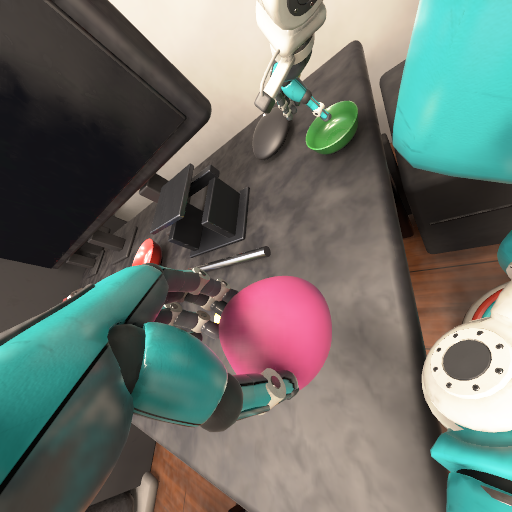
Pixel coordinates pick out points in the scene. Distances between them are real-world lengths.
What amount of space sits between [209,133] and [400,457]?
1259 millimetres

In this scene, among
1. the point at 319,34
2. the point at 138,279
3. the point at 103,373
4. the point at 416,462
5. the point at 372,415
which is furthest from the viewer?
the point at 319,34

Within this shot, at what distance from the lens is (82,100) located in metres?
0.321

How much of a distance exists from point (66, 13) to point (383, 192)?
16.08 inches

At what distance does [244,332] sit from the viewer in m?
0.092

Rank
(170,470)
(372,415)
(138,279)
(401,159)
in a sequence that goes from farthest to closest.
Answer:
1. (170,470)
2. (401,159)
3. (372,415)
4. (138,279)

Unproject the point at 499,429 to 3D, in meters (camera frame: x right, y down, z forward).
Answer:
(0.124, 0.089, 0.110)

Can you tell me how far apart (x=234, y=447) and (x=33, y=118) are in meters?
0.587

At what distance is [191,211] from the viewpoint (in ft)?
1.616

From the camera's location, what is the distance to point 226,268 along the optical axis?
0.413 meters

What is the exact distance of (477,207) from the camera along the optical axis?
535mm

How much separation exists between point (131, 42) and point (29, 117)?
0.238 m

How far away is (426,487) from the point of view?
163 millimetres

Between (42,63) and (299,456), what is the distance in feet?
1.849

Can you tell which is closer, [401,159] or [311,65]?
[401,159]

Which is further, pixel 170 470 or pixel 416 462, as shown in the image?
pixel 170 470

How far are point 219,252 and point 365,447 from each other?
13.96 inches

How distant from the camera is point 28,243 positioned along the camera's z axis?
0.892 m

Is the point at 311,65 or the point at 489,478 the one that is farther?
the point at 311,65

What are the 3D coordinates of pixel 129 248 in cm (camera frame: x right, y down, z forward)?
(-50.2, -3.0, 85.7)

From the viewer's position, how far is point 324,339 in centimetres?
9.9

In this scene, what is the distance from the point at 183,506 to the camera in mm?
1214

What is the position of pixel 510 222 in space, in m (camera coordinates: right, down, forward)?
(0.691, -0.091, 0.585)
